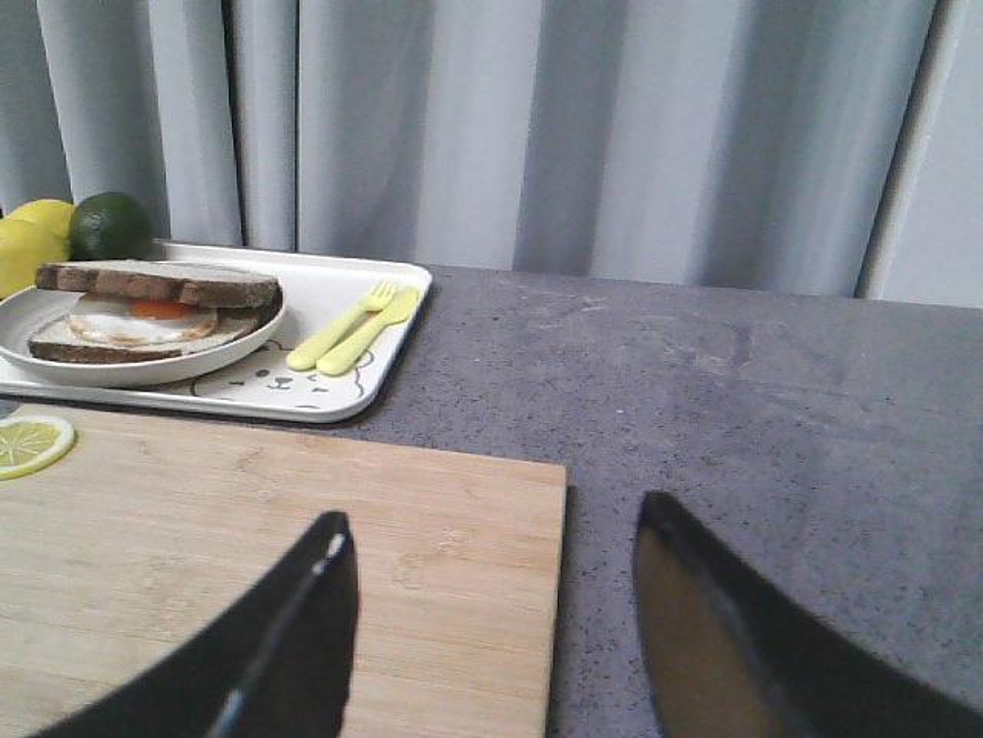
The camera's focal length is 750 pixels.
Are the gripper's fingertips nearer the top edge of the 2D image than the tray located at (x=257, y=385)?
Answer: no
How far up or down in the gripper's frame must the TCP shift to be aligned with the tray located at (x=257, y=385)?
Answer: down: 13.0 centimeters
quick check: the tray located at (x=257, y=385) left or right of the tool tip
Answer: left
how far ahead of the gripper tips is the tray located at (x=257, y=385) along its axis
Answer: 37.2 centimeters
